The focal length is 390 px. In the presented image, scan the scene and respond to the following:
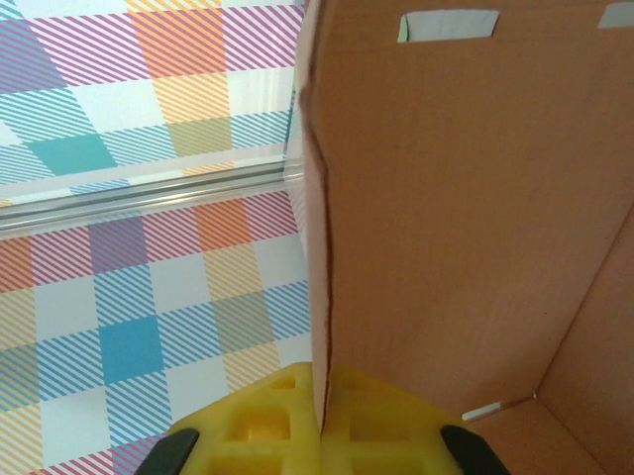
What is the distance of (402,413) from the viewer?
6.9 centimetres

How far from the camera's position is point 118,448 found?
1.816ft

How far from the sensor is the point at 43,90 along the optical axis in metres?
0.432

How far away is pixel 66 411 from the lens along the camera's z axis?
559 mm

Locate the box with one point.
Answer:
(467,198)

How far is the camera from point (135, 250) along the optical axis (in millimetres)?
650

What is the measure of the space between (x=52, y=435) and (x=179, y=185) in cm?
41.8

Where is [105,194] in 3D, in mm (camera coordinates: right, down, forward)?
(-349, -75, 652)

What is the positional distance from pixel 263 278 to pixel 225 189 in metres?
0.172

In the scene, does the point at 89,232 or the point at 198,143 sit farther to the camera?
the point at 89,232

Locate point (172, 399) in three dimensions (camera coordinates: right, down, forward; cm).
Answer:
(-21.1, 24.3, 58.6)

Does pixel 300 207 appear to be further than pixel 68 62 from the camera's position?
Yes

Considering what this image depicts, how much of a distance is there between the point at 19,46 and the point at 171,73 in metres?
0.143

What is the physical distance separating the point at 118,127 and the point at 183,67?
13.7 centimetres

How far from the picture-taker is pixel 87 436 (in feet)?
1.813

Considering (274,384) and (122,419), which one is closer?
(274,384)

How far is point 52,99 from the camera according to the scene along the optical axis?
44.7 cm

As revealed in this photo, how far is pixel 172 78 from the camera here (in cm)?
46.1
